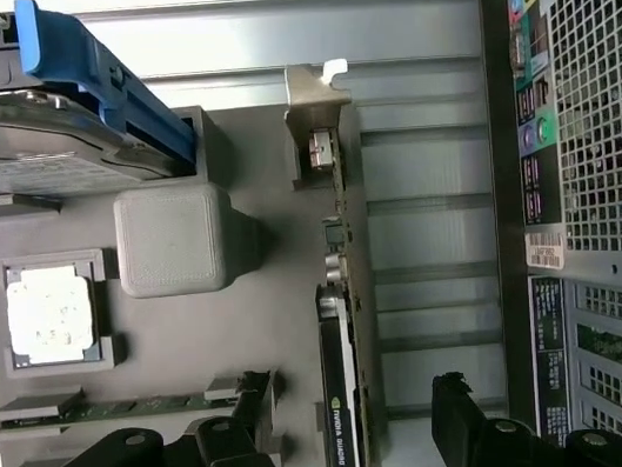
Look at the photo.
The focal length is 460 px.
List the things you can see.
A graphics card, a processor, a hard drive in a blue carrier, a green circuit board, a grey block, black gripper fingers, and a computer's port panel.
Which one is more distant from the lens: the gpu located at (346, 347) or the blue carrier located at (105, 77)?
The gpu.
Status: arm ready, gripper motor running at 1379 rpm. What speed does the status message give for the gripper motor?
The gripper motor is running at 1379 rpm.
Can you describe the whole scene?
A grey fixture holds several computer parts, with a hard drive in a blue carrier at the upper left and a processor below it. A graphics card stands on edge near the middle, beside ridged metal. Black gripper fingers show along the bottom, and part of a computer's port panel and metal mesh is on the right.
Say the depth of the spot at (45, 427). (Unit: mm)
Around 231 mm.
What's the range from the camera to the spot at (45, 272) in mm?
Around 244 mm.
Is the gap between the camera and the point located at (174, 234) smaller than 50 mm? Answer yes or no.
No.
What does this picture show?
It shows a robot gripper's view of computer parts, including a graphics card and a processor, laid out on a grey fixture.
